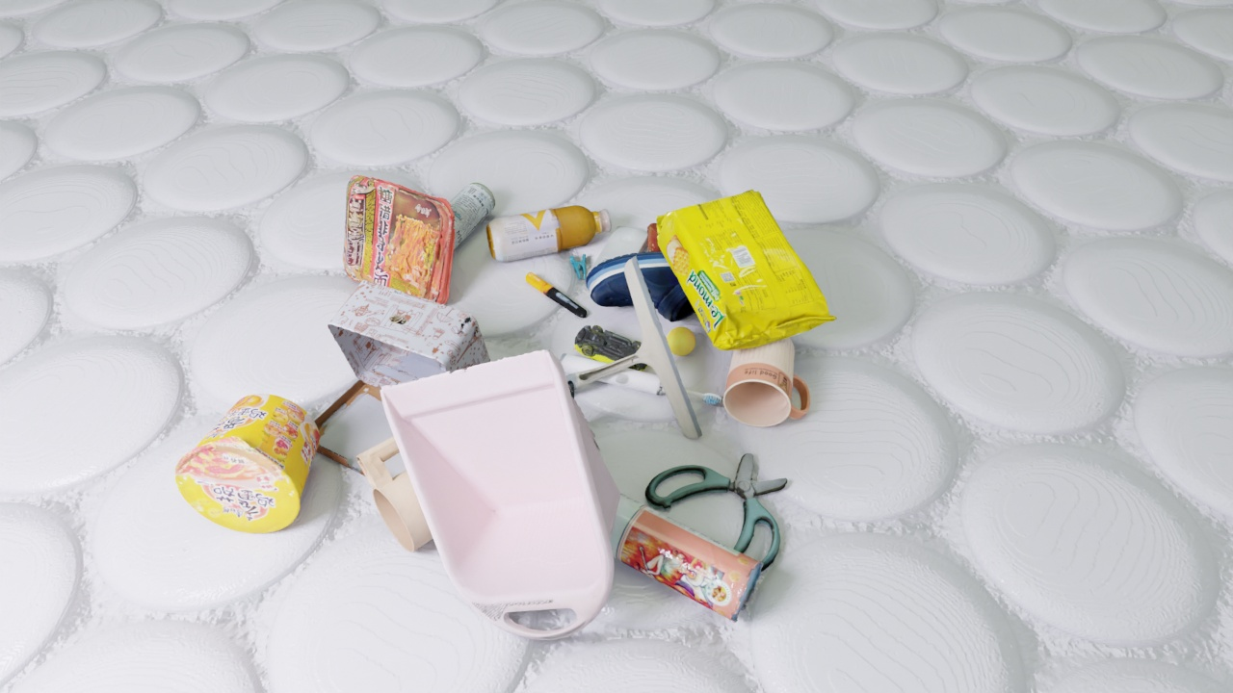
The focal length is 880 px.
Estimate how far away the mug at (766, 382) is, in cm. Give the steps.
Opposite edges: (768, 343), (768, 427)
Physical size across the line of sight ≈ 10.7 cm
Apparent size = 427 − 343 = 84 px
Distance from the camera = focal length × physical size / apparent size = 880 × 10.7 / 84 = 112.1 cm
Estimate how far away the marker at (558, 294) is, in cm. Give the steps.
Opposite edges: (526, 274), (586, 316)
Physical size across the line of sight ≈ 10.8 cm
Apparent size = √((586 − 526)² + (316 − 274)²) = 73 px
Distance from the camera = focal length × physical size / apparent size = 880 × 10.8 / 73 = 130.2 cm
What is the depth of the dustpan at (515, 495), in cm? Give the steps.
Opposite edges: (460, 369), (564, 636)
Physical size across the line of sight ≈ 28.4 cm
Apparent size = √((564 − 460)² + (636 − 369)²) = 287 px
Distance from the camera = focal length × physical size / apparent size = 880 × 28.4 / 287 = 87.1 cm
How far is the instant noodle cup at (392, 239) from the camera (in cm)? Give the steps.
Opposite edges: (353, 176), (445, 302)
Physical size across the line of sight ≈ 22.9 cm
Apparent size = √((445 − 353)² + (302 − 176)²) = 156 px
Distance from the camera = focal length × physical size / apparent size = 880 × 22.9 / 156 = 129.2 cm
